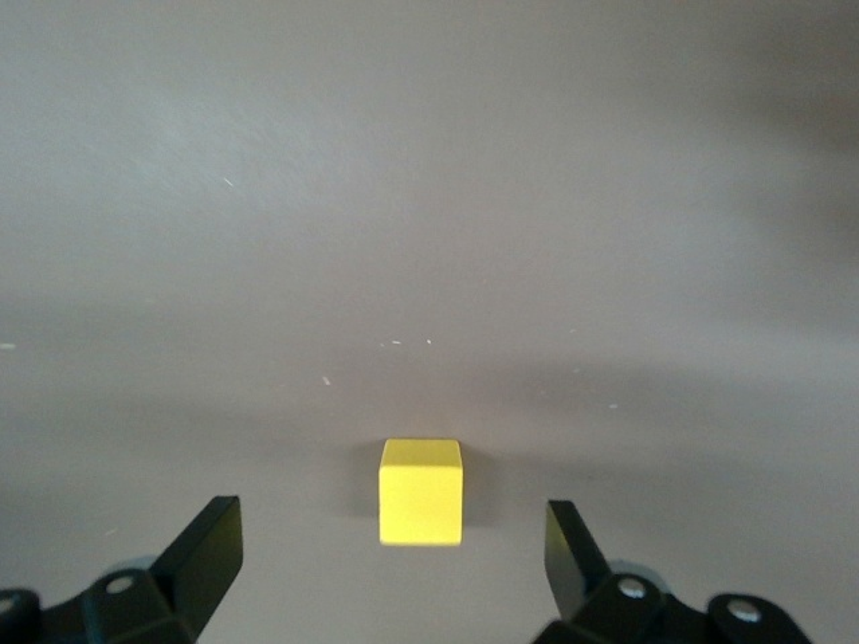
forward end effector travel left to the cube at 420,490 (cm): 14.5
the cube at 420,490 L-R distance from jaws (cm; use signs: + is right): 0.5
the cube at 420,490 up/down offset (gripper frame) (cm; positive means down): 5.8
